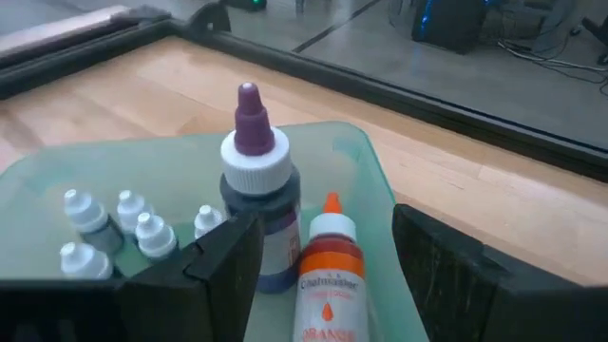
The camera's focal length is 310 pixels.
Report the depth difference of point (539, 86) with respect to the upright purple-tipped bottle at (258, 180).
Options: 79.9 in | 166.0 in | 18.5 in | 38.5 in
79.9 in
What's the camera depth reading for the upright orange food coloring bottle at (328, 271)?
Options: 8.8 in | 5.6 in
5.6 in
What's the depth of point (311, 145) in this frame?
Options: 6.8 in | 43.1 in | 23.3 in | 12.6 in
6.8 in
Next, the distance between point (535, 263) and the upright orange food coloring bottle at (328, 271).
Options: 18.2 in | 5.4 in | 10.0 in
5.4 in
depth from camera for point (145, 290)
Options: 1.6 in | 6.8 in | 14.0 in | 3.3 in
1.6 in
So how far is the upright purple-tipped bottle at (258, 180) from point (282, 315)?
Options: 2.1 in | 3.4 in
3.4 in
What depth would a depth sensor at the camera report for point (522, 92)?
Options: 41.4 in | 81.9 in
81.9 in
